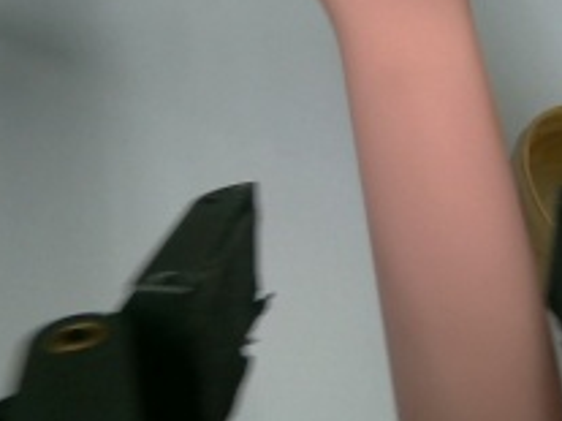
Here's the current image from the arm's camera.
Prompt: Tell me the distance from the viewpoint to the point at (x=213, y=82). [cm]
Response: That's 31.9 cm.

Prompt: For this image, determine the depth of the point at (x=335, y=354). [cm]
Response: The camera is 26.5 cm from the point at (x=335, y=354).

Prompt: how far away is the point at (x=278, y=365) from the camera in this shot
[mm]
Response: Around 265 mm.

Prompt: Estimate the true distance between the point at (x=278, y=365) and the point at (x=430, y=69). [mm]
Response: Close to 192 mm.

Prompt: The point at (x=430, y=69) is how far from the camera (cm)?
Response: Roughly 9.8 cm.

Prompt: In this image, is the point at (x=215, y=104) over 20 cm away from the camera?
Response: yes

